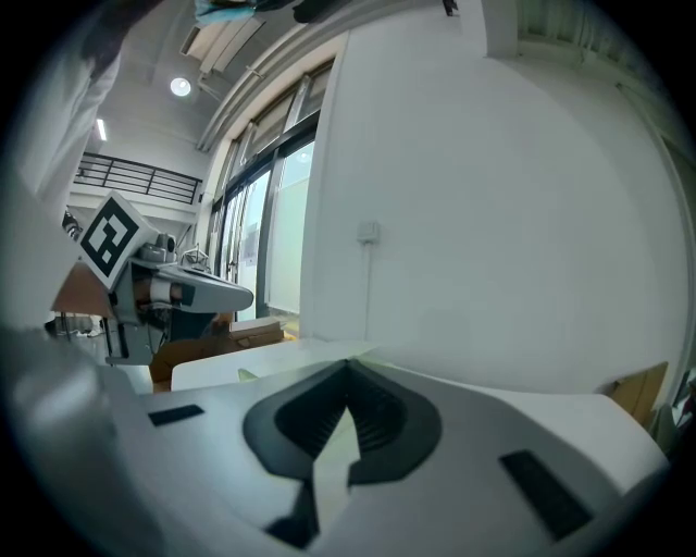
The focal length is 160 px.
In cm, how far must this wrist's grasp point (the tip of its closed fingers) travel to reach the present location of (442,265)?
52.2

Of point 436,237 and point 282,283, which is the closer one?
point 436,237

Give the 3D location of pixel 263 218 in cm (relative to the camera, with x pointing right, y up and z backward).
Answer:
(-91.9, 63.9, -156.5)

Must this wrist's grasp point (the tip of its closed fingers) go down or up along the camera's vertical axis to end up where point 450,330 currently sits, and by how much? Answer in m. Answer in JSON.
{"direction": "down", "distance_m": 0.120}

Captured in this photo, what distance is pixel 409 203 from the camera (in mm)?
574

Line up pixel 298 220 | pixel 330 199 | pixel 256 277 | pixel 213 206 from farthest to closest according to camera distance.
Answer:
pixel 213 206, pixel 256 277, pixel 298 220, pixel 330 199

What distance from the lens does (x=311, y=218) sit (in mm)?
814

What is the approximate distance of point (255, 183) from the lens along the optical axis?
1.942 meters

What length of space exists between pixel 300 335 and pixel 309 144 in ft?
6.128

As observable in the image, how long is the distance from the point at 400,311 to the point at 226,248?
2748 mm

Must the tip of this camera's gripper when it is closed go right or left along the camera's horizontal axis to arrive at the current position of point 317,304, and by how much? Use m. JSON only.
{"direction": "left", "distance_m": 0.155}

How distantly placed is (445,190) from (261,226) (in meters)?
1.688

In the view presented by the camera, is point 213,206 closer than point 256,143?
No

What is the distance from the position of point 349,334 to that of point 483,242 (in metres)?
0.614

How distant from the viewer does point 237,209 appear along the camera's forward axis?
2106mm

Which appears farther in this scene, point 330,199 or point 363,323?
point 330,199

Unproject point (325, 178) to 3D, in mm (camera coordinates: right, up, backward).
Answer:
(-132, 535, -798)

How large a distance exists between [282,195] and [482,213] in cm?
177.5

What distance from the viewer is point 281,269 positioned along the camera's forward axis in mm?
1503

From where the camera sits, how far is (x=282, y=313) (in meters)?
1.479

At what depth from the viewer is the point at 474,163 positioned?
1.445ft

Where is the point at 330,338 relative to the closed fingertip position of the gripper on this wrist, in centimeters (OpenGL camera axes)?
(-8.7, -23.1, -62.9)

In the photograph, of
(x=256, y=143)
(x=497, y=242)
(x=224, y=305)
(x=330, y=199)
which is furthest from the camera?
(x=256, y=143)

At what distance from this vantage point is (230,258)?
6.763 ft

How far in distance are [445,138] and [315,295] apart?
0.909 meters

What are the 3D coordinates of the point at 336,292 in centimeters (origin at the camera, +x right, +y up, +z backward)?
(-6.1, -6.3, -72.8)

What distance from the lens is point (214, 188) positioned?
2.959 m
